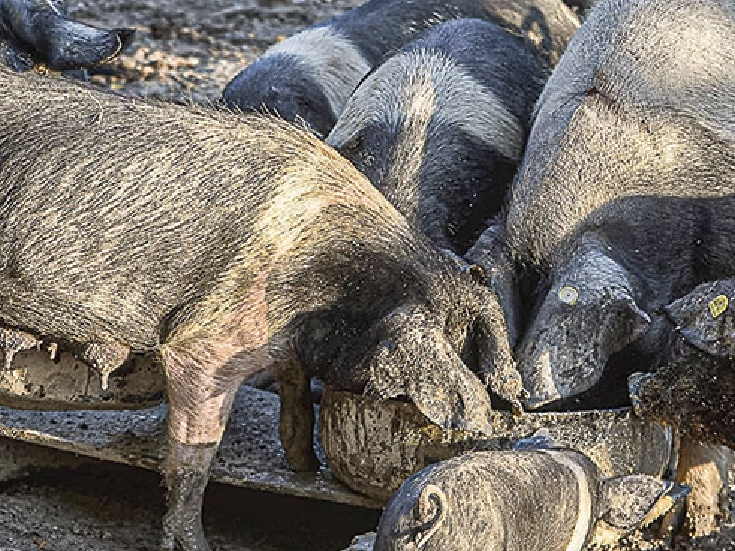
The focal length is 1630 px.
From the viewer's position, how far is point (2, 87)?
13.8 ft

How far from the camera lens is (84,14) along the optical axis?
29.9 ft

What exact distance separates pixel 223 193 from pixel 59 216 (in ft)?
1.30

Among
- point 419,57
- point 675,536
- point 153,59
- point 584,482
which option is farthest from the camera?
point 153,59

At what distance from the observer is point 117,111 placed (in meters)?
4.20

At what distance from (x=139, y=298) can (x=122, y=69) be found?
4.15 m

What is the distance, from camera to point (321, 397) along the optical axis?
14.2 ft

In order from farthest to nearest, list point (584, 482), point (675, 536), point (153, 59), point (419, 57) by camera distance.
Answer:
point (153, 59) → point (419, 57) → point (675, 536) → point (584, 482)

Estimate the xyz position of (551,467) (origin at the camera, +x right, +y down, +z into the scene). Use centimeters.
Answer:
(39, 41, 345)

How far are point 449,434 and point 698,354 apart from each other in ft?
2.05

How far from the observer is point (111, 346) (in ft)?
13.5

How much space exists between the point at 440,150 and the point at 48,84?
117cm

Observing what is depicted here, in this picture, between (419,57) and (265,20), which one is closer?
(419,57)

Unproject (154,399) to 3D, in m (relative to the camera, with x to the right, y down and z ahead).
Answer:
(-0.56, 0.33, 4.39)

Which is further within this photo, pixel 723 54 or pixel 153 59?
pixel 153 59

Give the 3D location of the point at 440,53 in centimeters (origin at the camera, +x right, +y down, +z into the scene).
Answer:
(23, -70, 517)

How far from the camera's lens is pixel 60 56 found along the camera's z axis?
5.49 meters

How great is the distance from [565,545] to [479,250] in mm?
1072

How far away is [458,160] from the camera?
4820mm

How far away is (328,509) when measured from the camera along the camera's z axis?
4610 millimetres

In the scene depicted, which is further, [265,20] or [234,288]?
[265,20]

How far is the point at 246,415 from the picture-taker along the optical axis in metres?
4.68

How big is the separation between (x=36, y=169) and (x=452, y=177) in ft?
4.21
